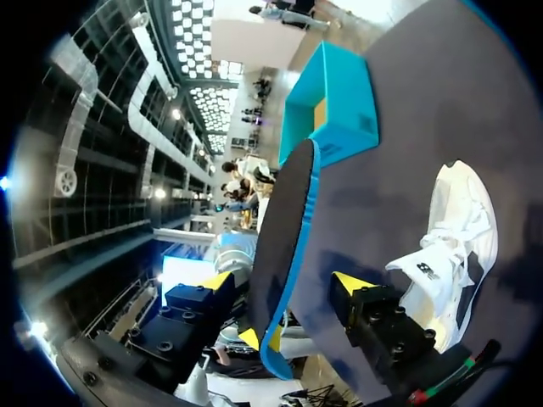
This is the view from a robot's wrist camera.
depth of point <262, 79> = 562.7 cm
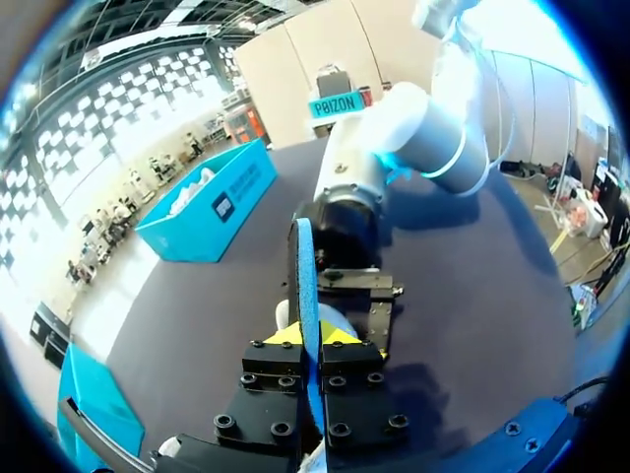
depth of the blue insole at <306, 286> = 9.9 cm
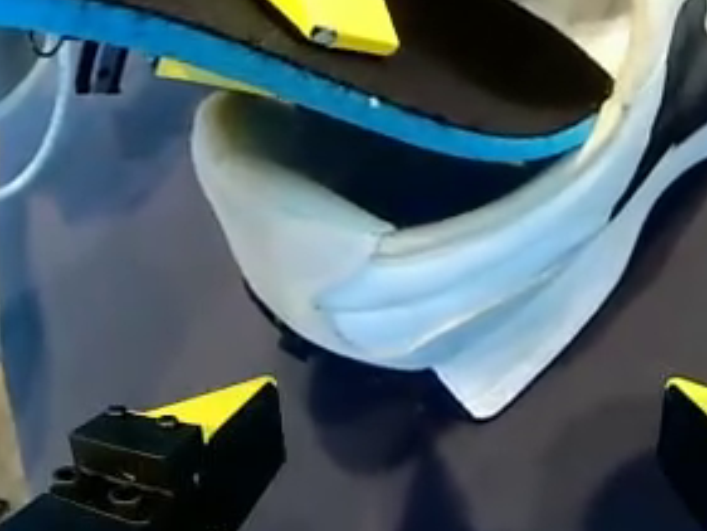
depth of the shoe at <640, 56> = 9.1 cm
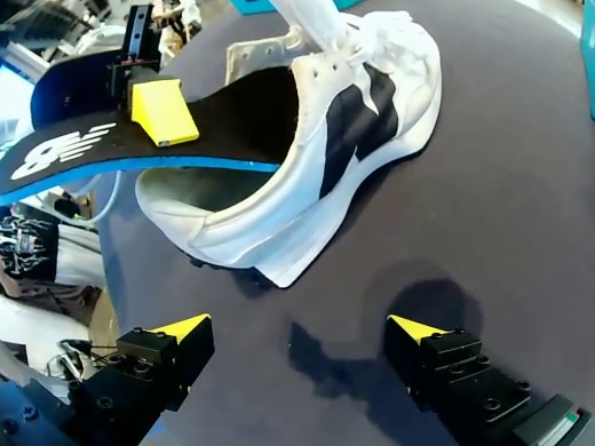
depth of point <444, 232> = 15.0 cm
